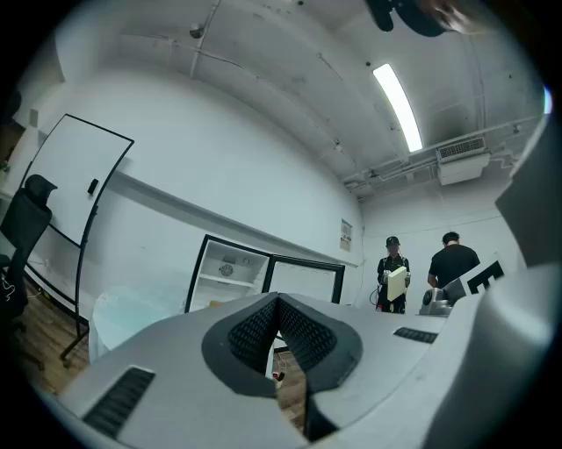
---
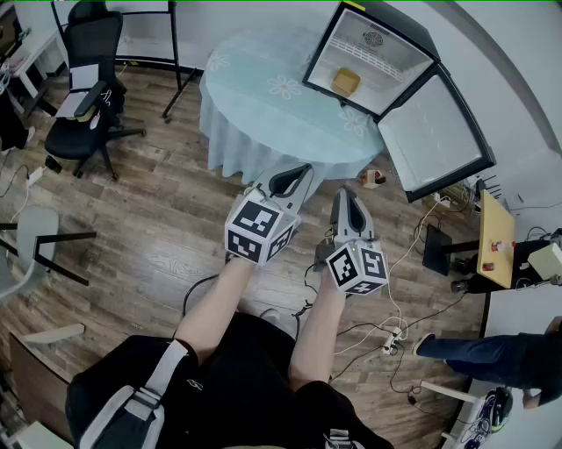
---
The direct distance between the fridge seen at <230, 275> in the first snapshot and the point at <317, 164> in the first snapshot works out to 2.16 m.
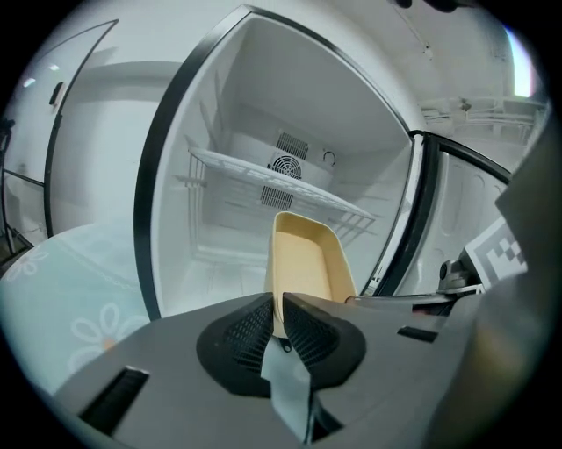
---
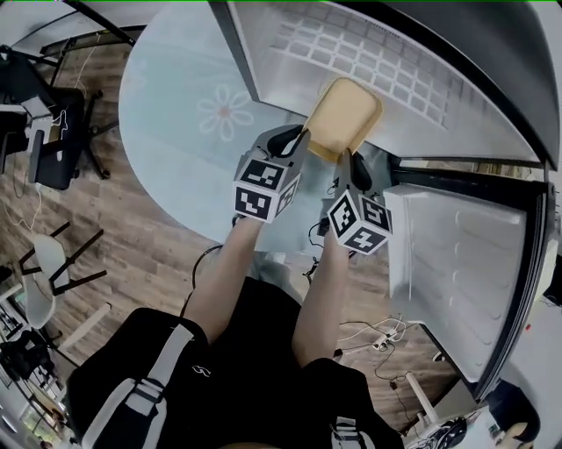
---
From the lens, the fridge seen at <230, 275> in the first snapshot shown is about 0.84 m away.
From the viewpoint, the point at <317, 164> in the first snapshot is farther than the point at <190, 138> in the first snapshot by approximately 1.13 m.
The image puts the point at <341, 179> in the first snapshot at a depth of 2.51 m.
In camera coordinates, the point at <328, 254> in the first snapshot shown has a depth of 1.93 m.
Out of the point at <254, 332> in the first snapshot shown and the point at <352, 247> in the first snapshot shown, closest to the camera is the point at <254, 332> in the first snapshot shown.
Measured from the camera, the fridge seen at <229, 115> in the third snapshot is 0.22 m away.
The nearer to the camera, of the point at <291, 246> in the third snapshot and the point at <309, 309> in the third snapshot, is the point at <309, 309> in the third snapshot.
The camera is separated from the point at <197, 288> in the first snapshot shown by 0.72 m.
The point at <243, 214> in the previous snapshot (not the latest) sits 0.33 m from the camera.
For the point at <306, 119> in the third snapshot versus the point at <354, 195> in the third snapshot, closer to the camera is the point at <306, 119> in the third snapshot.
